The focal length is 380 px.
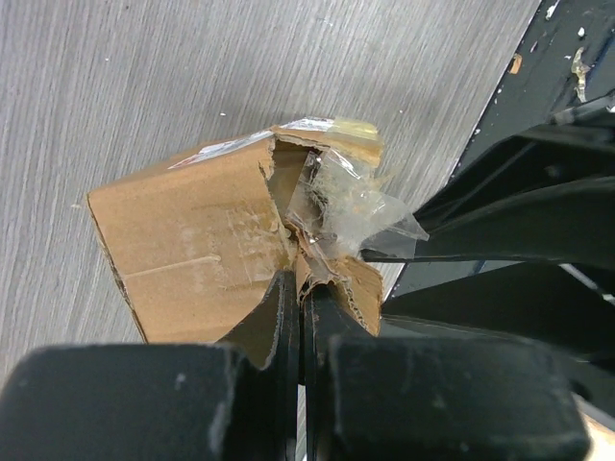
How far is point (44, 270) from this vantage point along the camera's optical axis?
27.7 centimetres

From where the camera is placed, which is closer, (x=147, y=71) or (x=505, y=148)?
(x=505, y=148)

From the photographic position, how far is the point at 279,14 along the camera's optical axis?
240 millimetres

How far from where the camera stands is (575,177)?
0.11 metres

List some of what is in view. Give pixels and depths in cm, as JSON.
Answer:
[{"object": "box", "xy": [202, 254], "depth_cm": 14.9}]

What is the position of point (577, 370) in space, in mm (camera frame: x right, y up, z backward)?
(79, -40, -109)

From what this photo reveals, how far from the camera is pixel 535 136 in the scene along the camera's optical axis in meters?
0.13

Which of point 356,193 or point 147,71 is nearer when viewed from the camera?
point 356,193

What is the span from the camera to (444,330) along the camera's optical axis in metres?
0.14

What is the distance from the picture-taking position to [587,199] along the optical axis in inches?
3.31

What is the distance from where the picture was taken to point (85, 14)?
0.23 metres

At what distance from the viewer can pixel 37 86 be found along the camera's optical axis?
0.782 ft

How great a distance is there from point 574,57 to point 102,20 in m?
0.32

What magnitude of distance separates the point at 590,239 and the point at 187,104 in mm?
237

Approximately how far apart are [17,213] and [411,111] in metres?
0.29

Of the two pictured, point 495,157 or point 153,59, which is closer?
point 495,157

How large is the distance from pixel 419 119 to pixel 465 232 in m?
0.17

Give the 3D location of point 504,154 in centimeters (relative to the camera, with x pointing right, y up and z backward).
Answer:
(7.5, 3.0, -14.3)
